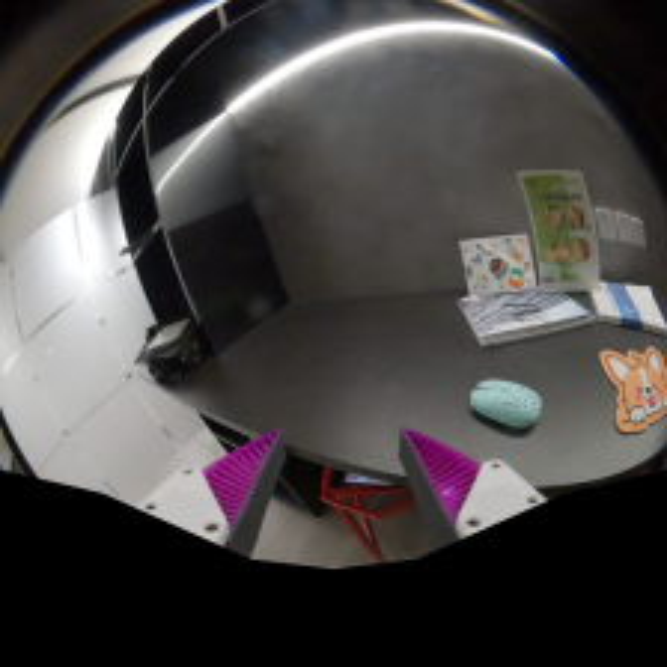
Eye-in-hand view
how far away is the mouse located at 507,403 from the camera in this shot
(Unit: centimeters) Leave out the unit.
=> 25.0
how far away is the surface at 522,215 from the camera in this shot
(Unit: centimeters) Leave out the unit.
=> 50.2
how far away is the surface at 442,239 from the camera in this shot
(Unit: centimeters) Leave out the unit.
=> 66.3
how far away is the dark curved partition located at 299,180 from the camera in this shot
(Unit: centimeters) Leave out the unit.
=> 78.7
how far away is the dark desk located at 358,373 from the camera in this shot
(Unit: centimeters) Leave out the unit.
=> 47.4
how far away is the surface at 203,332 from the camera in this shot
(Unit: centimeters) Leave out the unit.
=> 75.1
